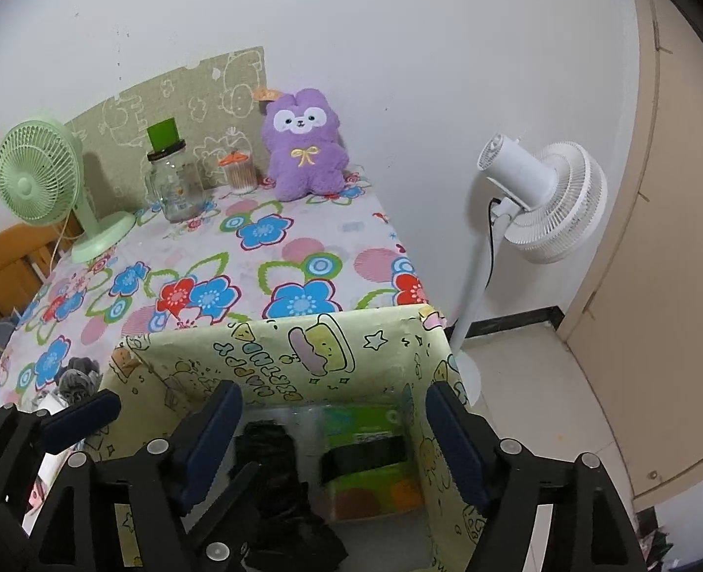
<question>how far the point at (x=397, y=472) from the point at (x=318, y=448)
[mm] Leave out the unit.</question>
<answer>51</answer>
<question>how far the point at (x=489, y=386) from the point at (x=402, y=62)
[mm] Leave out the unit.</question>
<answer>1026</answer>
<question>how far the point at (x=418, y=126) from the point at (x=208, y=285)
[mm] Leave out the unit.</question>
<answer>520</answer>
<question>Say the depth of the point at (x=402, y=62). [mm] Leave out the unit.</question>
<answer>476</answer>
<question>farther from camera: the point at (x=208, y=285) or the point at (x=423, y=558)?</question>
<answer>point at (x=208, y=285)</answer>
